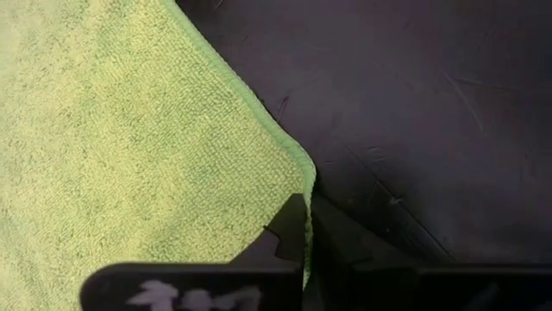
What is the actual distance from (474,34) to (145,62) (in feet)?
0.473

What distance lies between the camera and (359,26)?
4.41 inches

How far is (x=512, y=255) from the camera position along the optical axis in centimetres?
9.0

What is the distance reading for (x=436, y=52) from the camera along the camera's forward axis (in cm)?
10.3

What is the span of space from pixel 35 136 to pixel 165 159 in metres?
0.091

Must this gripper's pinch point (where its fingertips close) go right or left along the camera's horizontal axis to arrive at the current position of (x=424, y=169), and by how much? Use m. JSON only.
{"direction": "right", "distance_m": 0.042}

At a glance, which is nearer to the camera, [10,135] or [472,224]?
[472,224]

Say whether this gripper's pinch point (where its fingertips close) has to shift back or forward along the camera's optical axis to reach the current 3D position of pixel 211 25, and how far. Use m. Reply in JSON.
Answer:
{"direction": "forward", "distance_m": 0.024}

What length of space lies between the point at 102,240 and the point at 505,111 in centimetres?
18.0

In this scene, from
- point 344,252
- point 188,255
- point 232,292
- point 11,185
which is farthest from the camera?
point 11,185

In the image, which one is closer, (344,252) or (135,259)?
(344,252)

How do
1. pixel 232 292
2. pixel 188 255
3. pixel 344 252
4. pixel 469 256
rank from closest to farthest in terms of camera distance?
pixel 232 292 → pixel 344 252 → pixel 469 256 → pixel 188 255

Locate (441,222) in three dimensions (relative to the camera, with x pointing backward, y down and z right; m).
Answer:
(-0.097, 0.023, 0.057)

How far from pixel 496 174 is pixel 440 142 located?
0.020 m

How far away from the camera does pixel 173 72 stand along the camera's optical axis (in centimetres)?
13.5

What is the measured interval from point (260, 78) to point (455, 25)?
0.077 m

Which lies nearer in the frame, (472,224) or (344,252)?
(344,252)

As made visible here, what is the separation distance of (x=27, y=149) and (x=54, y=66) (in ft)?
0.164

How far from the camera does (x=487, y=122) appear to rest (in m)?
0.096

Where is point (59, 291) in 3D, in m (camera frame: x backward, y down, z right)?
(-0.143, 0.069, -0.112)

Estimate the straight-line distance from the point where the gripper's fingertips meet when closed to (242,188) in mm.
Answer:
27

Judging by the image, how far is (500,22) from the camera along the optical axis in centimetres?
9.8

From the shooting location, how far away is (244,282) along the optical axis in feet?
0.114

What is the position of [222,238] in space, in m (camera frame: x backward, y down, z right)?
(-0.119, 0.034, -0.024)

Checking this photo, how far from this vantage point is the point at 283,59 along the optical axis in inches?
4.73

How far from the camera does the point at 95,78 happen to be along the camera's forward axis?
0.150 m

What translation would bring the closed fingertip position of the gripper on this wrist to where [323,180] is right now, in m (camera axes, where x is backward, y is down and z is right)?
(-0.001, -0.009, 0.007)
